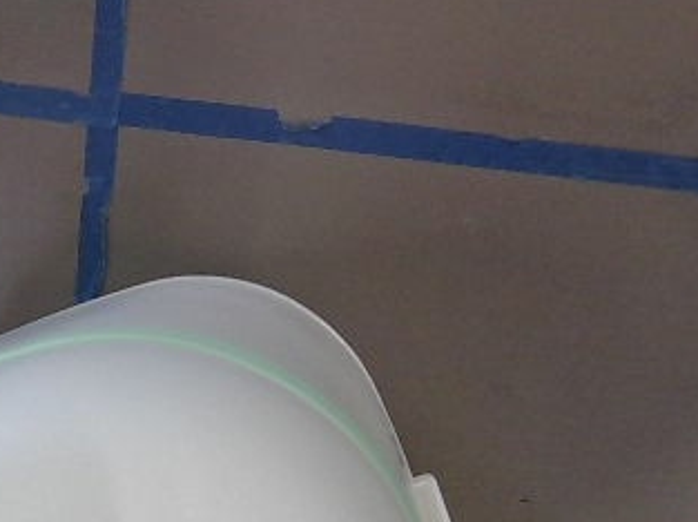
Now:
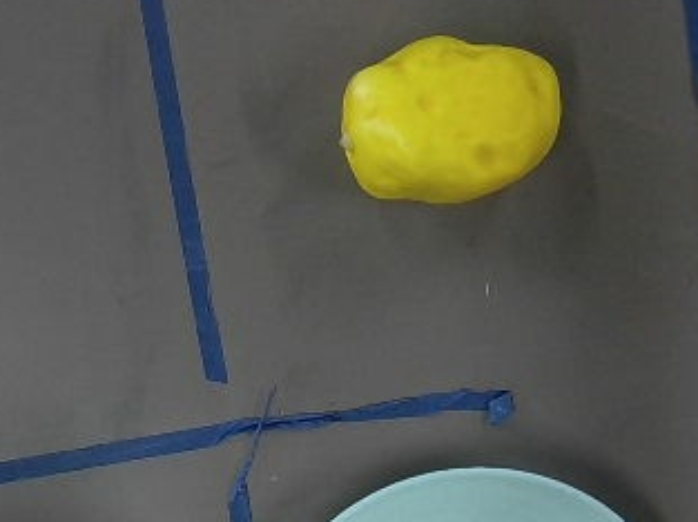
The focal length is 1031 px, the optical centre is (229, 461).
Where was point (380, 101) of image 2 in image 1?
out of view
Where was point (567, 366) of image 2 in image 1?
out of view
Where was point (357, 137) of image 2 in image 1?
out of view
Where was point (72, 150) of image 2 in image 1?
out of view
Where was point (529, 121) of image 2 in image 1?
out of view
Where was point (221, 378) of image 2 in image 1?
out of view
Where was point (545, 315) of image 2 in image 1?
out of view
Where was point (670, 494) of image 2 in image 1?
out of view
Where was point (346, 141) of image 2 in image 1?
out of view
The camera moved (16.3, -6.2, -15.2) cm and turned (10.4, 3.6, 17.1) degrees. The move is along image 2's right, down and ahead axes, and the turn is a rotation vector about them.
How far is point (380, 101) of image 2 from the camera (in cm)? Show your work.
Same point in image 1: out of view, so can't triangulate
Estimated depth ≈ 42.2 cm
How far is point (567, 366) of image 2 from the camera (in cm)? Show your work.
Same point in image 1: out of view, so can't triangulate
Estimated depth ≈ 48.5 cm
